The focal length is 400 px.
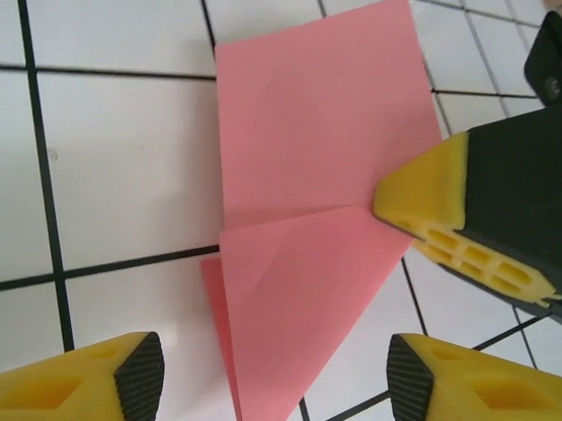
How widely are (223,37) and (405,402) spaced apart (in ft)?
0.751

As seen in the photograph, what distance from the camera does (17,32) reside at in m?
0.187

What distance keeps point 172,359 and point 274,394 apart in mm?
56

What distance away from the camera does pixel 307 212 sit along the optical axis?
0.164 metres

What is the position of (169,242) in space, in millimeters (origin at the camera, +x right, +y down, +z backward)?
(-54, 16, -194)

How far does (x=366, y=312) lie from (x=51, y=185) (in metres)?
0.182

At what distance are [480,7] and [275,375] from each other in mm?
458

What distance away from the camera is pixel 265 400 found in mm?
149

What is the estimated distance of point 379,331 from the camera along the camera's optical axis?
241 mm

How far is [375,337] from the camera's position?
238 mm

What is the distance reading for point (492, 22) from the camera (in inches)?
17.27

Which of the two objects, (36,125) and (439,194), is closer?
(439,194)

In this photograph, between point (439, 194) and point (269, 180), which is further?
point (269, 180)

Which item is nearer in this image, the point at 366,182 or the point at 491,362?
the point at 491,362

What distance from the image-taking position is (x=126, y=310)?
0.176m

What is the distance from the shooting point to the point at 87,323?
0.167m

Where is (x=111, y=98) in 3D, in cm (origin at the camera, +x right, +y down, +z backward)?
(-8.6, -5.7, -20.1)

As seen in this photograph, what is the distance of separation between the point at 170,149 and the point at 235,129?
46 mm

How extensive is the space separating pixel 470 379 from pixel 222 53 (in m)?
0.178

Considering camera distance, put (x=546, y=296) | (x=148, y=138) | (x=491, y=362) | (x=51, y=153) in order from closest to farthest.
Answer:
(x=491, y=362) → (x=546, y=296) → (x=51, y=153) → (x=148, y=138)

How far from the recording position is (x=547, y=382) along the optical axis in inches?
2.71

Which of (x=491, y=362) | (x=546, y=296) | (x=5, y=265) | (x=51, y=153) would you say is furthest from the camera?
(x=51, y=153)

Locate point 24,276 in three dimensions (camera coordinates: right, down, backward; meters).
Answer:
(-0.105, 0.027, -0.160)
